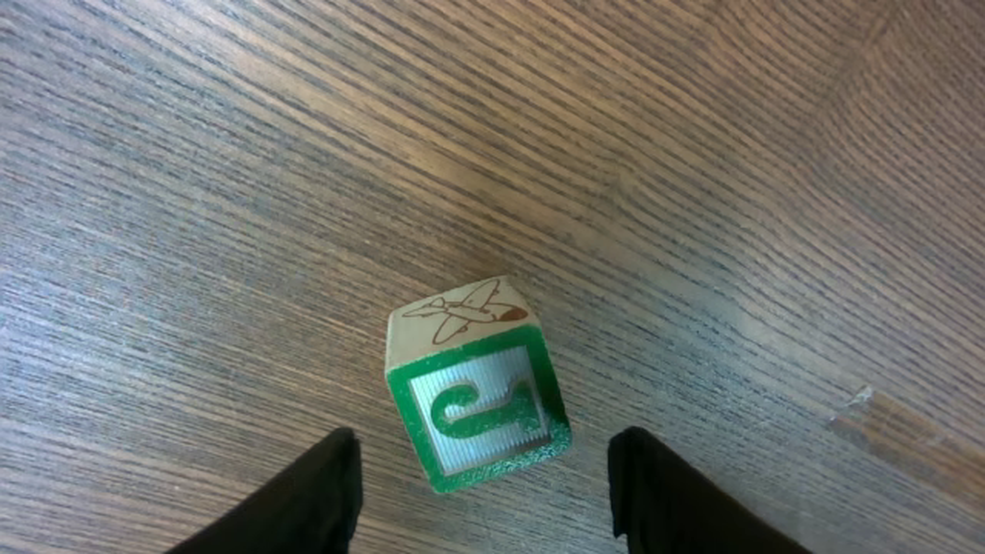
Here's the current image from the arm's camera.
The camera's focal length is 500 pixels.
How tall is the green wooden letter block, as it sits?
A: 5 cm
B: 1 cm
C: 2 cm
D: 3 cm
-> D
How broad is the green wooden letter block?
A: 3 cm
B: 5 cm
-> A
